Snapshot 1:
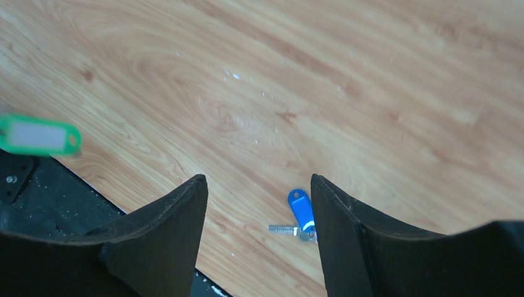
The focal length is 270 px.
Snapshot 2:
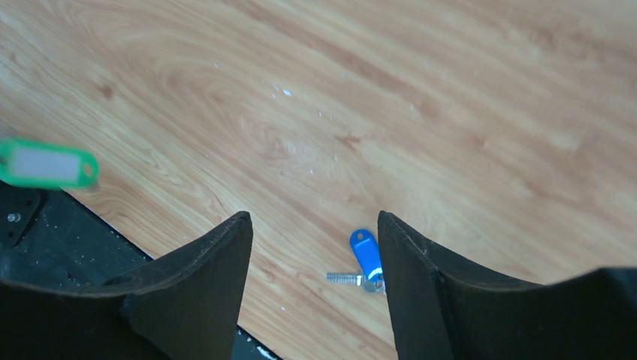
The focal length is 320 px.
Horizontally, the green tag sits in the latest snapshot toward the left.
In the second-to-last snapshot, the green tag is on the left.
